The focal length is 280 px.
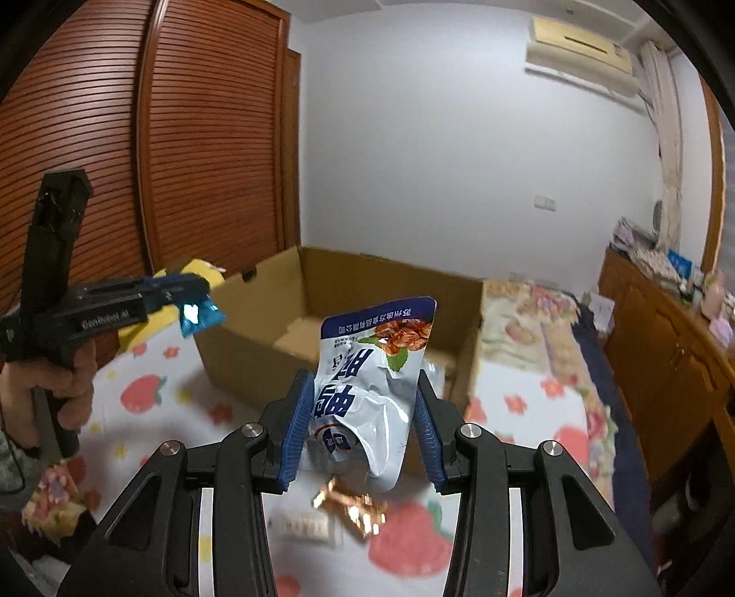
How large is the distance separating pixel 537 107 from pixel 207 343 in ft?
7.253

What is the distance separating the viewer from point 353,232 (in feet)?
7.551

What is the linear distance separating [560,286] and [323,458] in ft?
7.564

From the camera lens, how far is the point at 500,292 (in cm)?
118.5

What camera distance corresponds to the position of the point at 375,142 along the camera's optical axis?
1882 mm

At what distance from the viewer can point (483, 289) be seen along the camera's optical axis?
0.337m

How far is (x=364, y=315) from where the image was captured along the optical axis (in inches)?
5.45

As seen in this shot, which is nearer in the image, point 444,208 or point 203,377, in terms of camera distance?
point 203,377

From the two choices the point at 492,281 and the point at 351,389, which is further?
the point at 492,281

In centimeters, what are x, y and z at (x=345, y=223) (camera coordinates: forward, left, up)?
(229.3, 12.1, 66.9)

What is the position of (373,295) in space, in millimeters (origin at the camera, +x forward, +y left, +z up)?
(436, -20, 14)

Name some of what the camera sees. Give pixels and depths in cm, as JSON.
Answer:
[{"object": "pale wrapped snack", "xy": [308, 524], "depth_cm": 17.9}, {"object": "copper-coloured wrapper", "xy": [354, 505], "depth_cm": 19.4}, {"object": "box", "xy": [340, 280], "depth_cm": 45.0}, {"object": "flower-print cloth", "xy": [519, 404], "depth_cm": 31.4}]

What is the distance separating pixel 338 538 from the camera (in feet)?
0.586

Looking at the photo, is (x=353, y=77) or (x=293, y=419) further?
(x=353, y=77)

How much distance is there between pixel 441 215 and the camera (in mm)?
1956

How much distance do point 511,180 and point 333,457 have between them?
207.8cm

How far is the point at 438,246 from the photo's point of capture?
2076 mm

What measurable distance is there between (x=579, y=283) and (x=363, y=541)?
2.306 m
